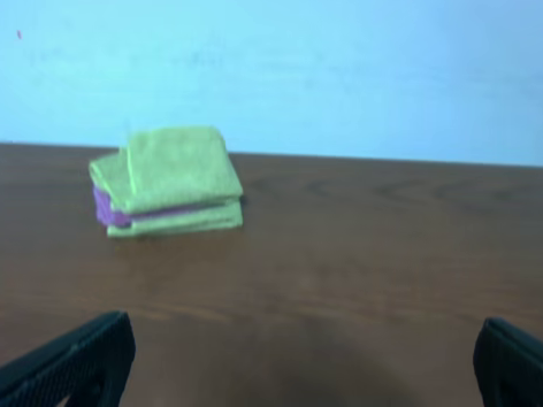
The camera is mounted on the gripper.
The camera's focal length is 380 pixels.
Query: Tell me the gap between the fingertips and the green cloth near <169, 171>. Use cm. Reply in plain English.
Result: 41.7 centimetres.
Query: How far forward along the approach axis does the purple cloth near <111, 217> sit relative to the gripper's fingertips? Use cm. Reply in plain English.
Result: 31.9 centimetres more.
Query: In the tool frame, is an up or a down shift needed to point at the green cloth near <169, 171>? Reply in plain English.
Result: It's down in the gripper's frame.
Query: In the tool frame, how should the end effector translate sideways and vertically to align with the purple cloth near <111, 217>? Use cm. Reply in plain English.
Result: Move 22.9 centimetres left and 14.2 centimetres down.
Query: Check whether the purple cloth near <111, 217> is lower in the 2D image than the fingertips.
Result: No.
